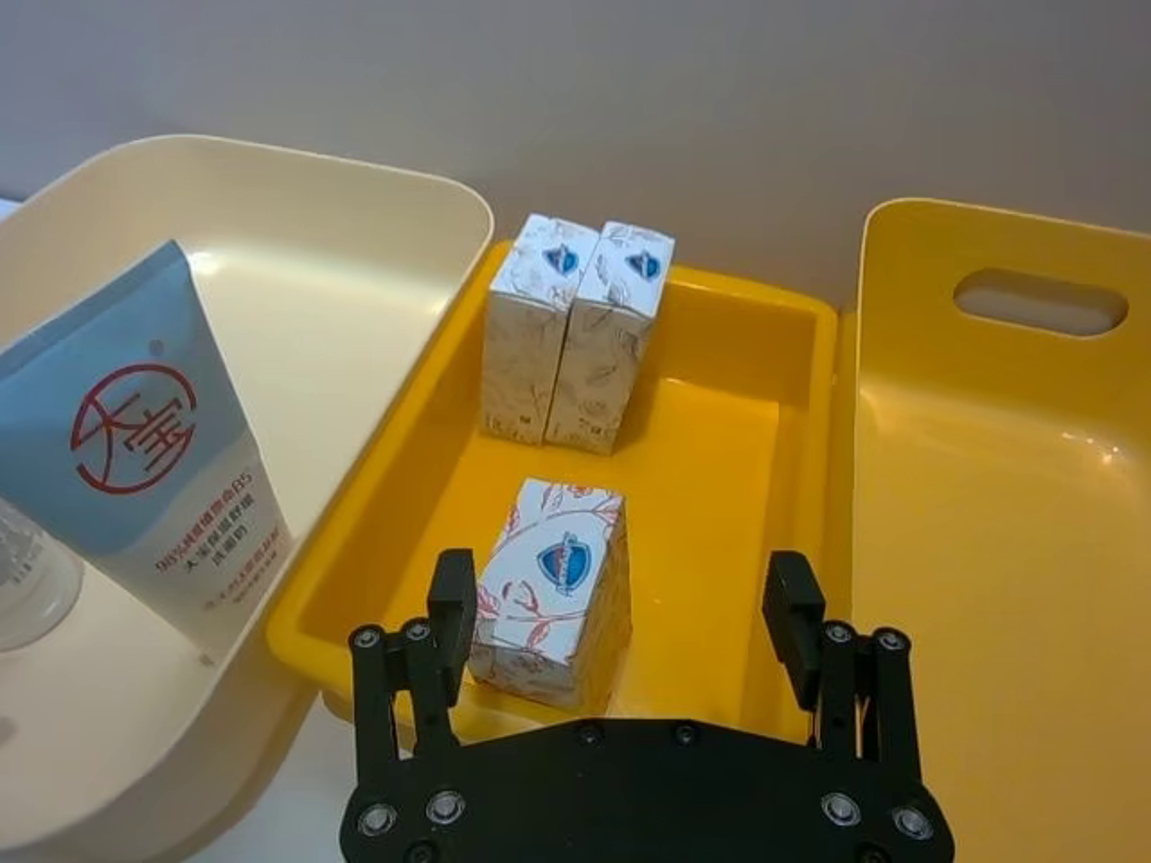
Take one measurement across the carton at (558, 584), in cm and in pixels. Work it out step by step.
Physical size ≈ 6.7 cm
Edge pixels: (539, 700), (575, 486)
Apparent size = sqrt((575 - 539)^2 + (700 - 486)^2) = 217 px
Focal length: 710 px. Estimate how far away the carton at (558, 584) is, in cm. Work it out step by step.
Depth = focal length * physical size / apparent size = 710 * 6.7 / 217 = 21.9 cm
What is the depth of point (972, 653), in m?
0.318
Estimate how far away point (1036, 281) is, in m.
0.351
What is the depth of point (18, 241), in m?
0.371
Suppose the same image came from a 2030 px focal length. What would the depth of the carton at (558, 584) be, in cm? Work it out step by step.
Depth = focal length * physical size / apparent size = 2030 * 6.7 / 217 = 62.7 cm
